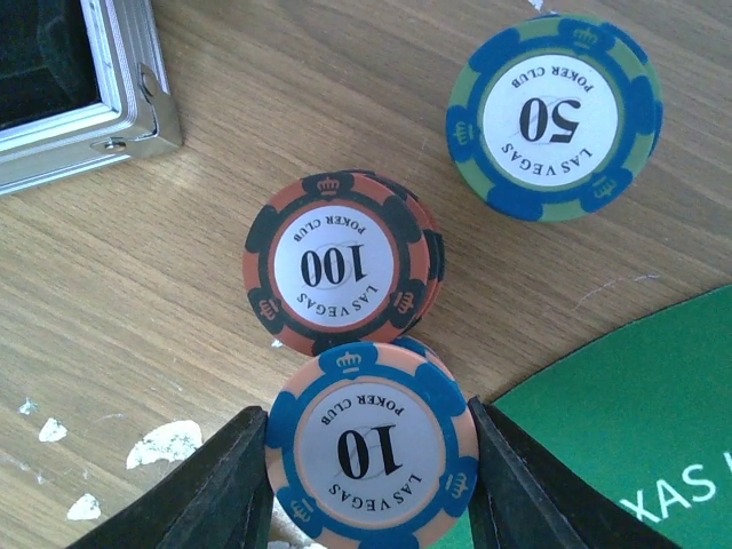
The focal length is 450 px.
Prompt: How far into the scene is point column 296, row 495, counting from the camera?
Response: Maybe 0.083 m.

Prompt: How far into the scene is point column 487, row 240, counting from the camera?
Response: Maybe 0.131 m.

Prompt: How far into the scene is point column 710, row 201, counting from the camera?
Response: Maybe 0.126 m.

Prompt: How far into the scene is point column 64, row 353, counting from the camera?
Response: Maybe 0.143 m.

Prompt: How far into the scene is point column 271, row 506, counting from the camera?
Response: Maybe 0.092 m.

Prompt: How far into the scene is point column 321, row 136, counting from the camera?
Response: Maybe 0.135 m.

